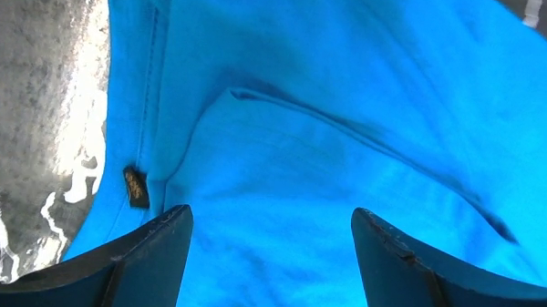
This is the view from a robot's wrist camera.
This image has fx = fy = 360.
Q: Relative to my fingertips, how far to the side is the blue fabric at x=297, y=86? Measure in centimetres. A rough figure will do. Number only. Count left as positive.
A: -1
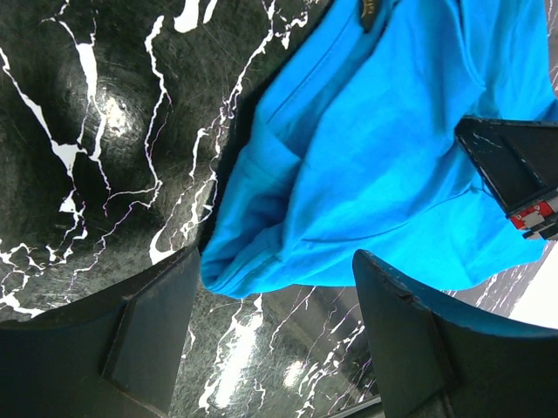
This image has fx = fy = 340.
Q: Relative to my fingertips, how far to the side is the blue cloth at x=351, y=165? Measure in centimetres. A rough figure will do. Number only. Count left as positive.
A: -4
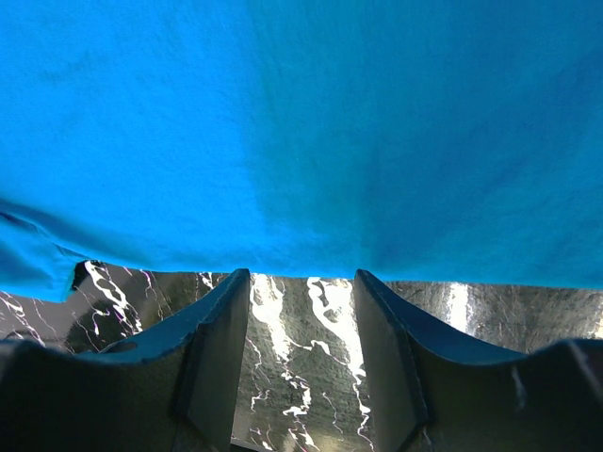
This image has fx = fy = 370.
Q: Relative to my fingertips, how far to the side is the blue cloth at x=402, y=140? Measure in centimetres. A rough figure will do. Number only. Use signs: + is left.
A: -4
